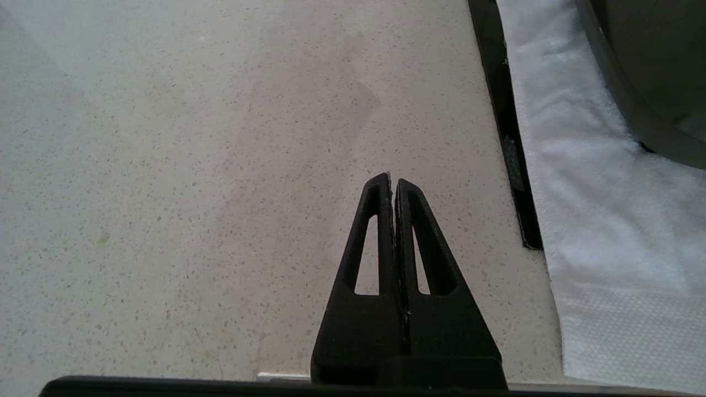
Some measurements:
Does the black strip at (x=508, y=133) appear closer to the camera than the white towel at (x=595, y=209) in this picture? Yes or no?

no

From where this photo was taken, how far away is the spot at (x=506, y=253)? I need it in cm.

31.2 centimetres

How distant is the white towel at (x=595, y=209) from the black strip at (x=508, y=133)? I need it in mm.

114 millimetres

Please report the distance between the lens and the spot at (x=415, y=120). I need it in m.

0.398 metres

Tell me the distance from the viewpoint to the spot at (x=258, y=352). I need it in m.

0.279 metres

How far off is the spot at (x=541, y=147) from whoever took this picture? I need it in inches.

14.3 inches

